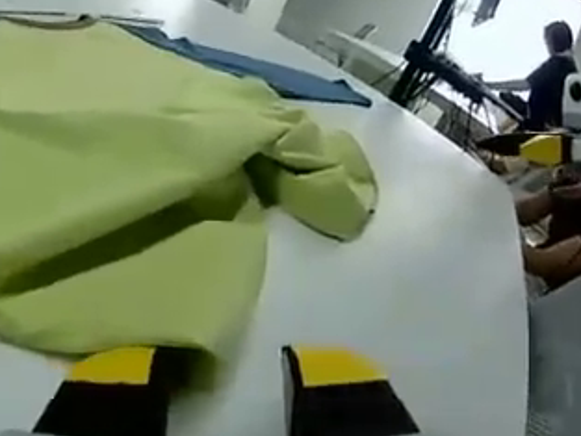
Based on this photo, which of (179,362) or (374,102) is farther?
(374,102)

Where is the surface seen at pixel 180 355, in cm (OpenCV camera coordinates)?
(-3.7, 4.9, 12.9)

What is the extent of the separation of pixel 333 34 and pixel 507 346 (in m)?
2.353

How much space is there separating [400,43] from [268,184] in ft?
16.032

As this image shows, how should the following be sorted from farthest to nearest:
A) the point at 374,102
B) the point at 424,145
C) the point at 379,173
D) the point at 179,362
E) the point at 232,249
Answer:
1. the point at 374,102
2. the point at 424,145
3. the point at 379,173
4. the point at 232,249
5. the point at 179,362

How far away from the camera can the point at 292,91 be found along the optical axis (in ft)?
1.498

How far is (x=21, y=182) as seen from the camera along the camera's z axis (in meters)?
0.138

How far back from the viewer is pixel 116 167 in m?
0.165

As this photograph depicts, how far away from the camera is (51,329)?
0.343 feet

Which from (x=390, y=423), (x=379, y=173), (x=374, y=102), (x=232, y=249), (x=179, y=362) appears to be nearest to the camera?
(x=390, y=423)

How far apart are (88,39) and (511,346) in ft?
1.406

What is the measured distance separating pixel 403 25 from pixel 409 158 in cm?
462.7

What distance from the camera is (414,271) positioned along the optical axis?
25.6 centimetres

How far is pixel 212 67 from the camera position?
0.395 metres

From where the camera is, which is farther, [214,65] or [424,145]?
[424,145]

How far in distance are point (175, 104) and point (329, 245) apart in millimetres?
149

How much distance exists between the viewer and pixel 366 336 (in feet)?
0.604

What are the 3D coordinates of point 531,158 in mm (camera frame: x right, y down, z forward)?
(229, -48, 314)

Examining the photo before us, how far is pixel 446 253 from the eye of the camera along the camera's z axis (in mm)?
305

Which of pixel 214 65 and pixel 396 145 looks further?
pixel 396 145

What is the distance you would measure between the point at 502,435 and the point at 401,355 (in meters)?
0.081

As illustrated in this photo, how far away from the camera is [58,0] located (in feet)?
1.275

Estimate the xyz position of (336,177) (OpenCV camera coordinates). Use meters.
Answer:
(0.029, -0.025, 0.241)
